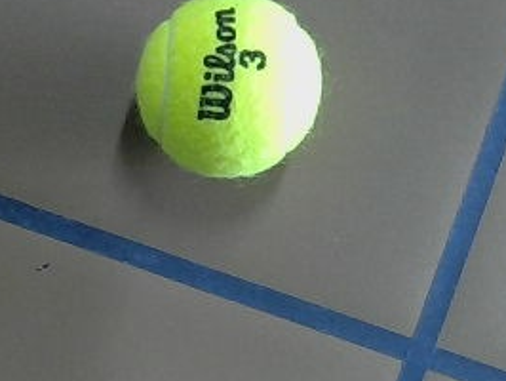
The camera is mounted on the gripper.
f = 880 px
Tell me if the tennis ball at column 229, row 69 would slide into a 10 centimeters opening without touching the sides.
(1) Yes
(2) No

(1)

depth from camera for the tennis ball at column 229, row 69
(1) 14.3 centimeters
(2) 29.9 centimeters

(2)

